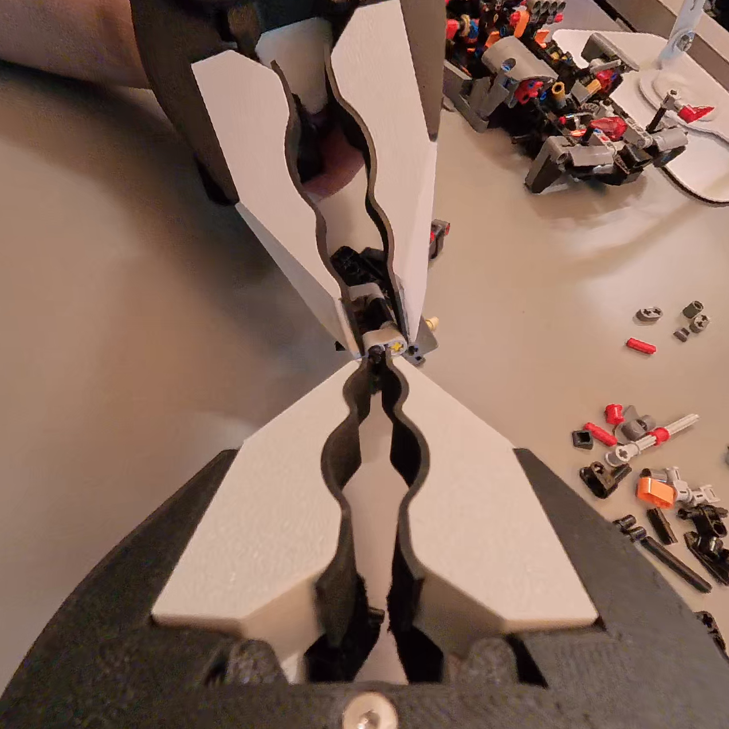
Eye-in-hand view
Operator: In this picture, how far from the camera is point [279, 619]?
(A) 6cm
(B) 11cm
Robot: A
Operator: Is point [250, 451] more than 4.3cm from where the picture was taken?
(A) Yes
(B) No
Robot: A
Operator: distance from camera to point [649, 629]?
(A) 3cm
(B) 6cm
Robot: B
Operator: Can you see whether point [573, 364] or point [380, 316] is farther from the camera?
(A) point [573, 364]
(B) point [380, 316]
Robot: A
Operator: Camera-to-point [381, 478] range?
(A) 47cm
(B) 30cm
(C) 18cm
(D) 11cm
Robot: C
